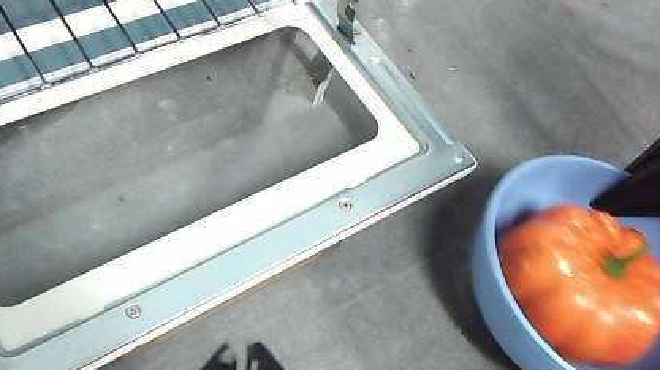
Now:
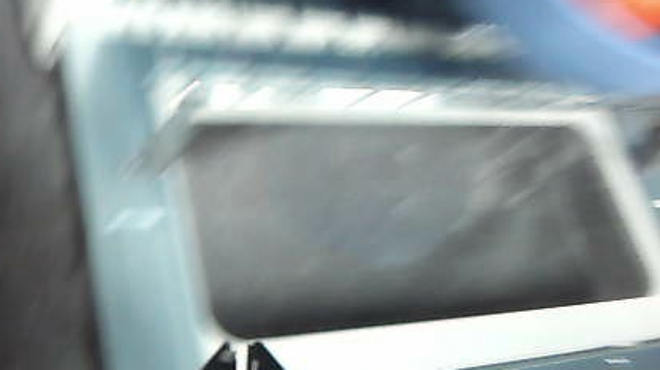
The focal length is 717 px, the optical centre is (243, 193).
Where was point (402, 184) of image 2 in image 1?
[166, 127]
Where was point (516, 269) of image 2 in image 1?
[283, 157]
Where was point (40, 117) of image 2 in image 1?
out of view
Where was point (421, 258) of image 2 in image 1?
[196, 180]
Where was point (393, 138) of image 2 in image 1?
[149, 94]
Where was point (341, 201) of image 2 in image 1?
[114, 162]
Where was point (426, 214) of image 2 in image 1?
[193, 144]
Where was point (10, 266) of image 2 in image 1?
out of view
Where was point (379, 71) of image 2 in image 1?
[98, 50]
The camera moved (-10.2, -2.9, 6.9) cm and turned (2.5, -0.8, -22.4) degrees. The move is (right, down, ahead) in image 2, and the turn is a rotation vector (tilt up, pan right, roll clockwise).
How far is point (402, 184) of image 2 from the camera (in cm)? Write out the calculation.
Same point in image 1: (166, 127)
Lens distortion: small
With the camera's turn undone = (166, 127) rotated by (-2.5, 0.8, 22.4) degrees = (201, 135)
Parallax in x = 201 - 402 = -201 px
Pixels from centre = 201 - 243 = -42 px
Depth = (focal length · move right - pixels from centre · move ahead) / parallax = (717 · (-10.2) - (-42) · 6.9) / (-201) = (-7313.4 - (-289.8)) / (-201) = -7023.6 / (-201) = 34.9 cm
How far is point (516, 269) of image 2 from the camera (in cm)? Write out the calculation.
Same point in image 1: (283, 157)
Lens distortion: small
With the camera's turn undone = (283, 157) rotated by (-2.5, 0.8, 22.4) degrees = (297, 207)
Parallax in x = 297 - 516 = -219 px
Pixels from centre = 297 - 243 = 54 px
Depth = (focal length · move right - pixels from centre · move ahead) / parallax = (717 · (-10.2) - 54 · 6.9) / (-219) = (-7313.4 - 372.6) / (-219) = -7686 / (-219) = 35.1 cm
